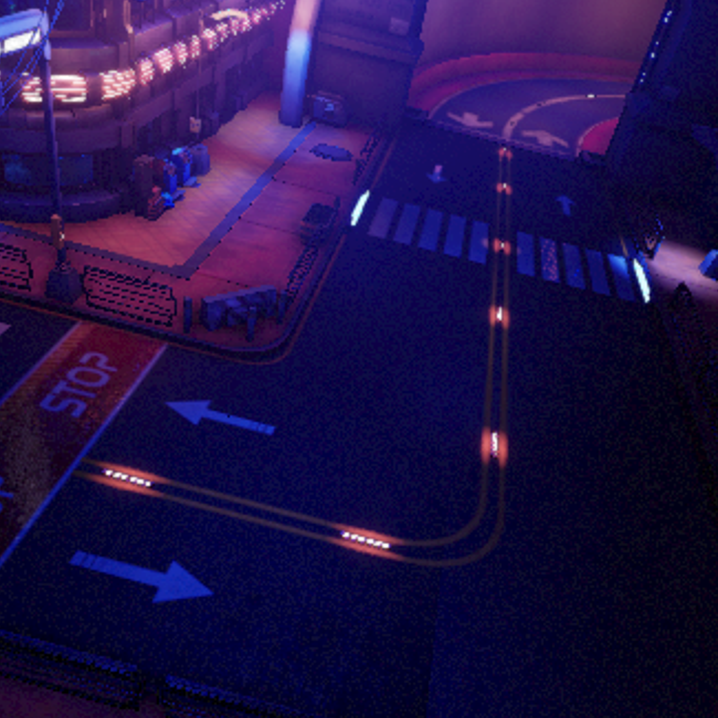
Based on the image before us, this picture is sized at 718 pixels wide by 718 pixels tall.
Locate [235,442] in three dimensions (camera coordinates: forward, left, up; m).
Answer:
(17.66, 3.13, -2.21)

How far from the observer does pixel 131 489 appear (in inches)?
615

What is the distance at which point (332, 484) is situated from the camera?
17.0m

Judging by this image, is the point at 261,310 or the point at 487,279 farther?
the point at 487,279

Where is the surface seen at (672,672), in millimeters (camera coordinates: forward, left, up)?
(14065, -6609, -6619)

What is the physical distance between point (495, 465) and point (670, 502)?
16.1ft

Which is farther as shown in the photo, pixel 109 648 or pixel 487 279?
pixel 487 279

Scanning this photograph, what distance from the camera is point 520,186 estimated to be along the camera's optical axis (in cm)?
3958

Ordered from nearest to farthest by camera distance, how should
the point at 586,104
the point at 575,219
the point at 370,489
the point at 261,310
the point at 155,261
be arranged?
the point at 370,489
the point at 261,310
the point at 155,261
the point at 575,219
the point at 586,104

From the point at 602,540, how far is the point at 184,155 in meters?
22.2

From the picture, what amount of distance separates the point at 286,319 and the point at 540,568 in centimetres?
1132

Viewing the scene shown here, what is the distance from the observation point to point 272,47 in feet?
144

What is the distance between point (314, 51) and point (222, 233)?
58.0 ft

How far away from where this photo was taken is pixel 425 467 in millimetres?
18282

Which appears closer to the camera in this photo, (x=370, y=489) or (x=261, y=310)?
(x=370, y=489)

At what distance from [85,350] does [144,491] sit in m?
5.91

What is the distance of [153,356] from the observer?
20.2m

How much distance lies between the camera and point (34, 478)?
50.3 ft

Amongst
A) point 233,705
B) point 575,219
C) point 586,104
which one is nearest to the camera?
point 233,705

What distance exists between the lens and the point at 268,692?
11936mm

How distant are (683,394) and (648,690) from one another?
12847mm

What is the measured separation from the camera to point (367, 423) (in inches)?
765

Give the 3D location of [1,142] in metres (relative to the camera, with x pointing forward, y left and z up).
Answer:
(23.58, 11.28, 6.56)
